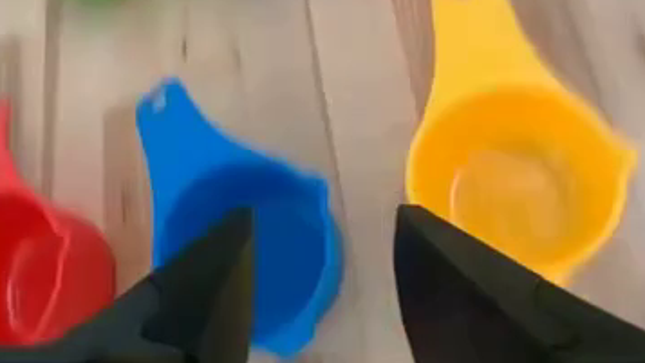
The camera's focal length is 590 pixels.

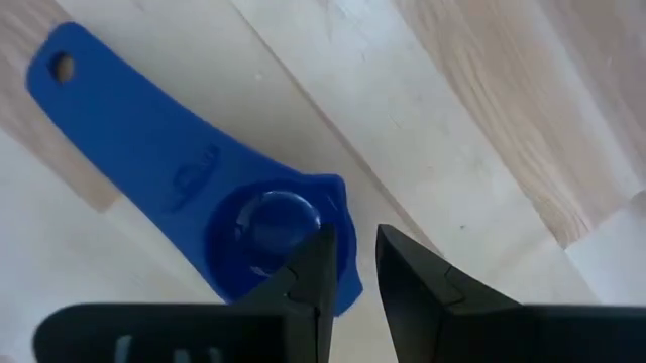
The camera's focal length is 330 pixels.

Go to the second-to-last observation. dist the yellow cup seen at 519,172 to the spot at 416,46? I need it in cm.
Approximately 8.0 centimetres.
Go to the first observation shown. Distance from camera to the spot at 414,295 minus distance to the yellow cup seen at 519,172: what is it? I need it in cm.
Approximately -16.5 centimetres.
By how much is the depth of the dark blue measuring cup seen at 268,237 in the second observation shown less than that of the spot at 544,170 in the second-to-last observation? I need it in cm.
14.2 centimetres.
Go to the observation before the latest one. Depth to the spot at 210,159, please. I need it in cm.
Approximately 26.3 centimetres.
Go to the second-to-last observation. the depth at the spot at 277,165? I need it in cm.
Approximately 25.3 centimetres.
